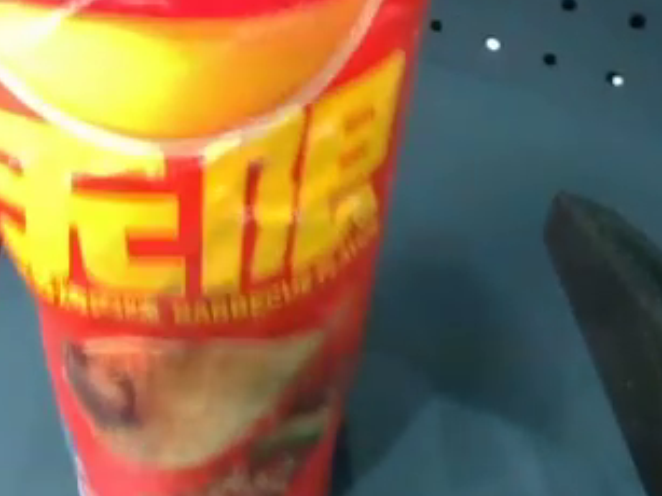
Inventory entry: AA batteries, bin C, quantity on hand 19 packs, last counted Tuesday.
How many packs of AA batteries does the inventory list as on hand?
The inventory lists 19 packs of AA batteries.
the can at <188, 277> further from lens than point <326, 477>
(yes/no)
no
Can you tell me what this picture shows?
A blurry close-up shows a red canister with large yellow characters and barbecue flavor text, with a dark gripper finger at the right against a blue-gray background.
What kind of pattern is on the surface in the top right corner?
small round dots or holes
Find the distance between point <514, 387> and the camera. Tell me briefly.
The depth of point <514, 387> is 21.2 cm.
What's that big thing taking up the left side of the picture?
a red and yellow snack canister
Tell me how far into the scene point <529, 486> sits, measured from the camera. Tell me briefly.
The camera's distance to point <529, 486> comes out to 19.2 cm.
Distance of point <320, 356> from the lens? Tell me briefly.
Point <320, 356> has a depth from the camera of 11.4 cm.
